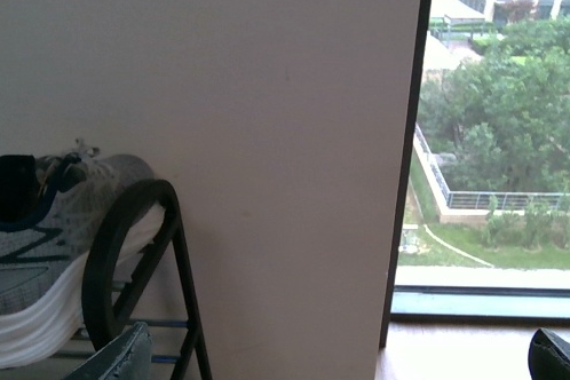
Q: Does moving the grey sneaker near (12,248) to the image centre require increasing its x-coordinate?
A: yes
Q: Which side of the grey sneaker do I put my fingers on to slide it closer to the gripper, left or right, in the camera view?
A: left
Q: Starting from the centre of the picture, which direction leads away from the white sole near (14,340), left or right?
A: right
